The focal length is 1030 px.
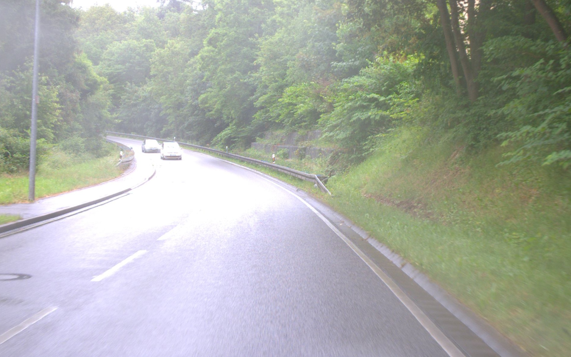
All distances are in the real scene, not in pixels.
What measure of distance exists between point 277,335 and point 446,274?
12.5 feet

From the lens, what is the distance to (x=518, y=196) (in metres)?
22.6

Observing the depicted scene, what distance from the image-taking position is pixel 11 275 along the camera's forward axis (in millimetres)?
12972

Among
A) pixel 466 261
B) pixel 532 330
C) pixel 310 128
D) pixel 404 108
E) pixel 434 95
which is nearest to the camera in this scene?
pixel 532 330

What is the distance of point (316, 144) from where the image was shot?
58361 mm

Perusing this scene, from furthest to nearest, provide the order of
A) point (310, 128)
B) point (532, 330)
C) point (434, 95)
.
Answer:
point (310, 128)
point (434, 95)
point (532, 330)

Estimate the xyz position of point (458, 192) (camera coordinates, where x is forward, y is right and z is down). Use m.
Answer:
(26.70, 4.48, 0.37)

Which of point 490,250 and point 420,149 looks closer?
point 490,250

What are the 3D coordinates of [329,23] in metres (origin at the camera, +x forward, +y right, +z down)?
(53.77, 2.27, -8.03)

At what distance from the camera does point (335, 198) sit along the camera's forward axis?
31.4m

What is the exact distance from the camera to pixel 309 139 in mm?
65060

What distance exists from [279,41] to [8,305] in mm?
66519

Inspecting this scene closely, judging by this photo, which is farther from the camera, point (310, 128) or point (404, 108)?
point (310, 128)

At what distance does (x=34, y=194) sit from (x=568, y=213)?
15097mm

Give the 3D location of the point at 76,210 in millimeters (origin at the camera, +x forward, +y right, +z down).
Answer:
(26025, -5277, 801)

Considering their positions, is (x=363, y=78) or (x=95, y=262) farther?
(x=363, y=78)

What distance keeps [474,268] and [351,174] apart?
103 feet

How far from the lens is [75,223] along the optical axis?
22067 mm

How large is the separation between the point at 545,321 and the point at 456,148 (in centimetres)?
2161

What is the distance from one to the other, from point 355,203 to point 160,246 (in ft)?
40.7

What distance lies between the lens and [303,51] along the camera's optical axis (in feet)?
210

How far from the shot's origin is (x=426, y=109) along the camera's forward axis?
35.0m

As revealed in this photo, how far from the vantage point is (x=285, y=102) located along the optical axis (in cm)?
7359
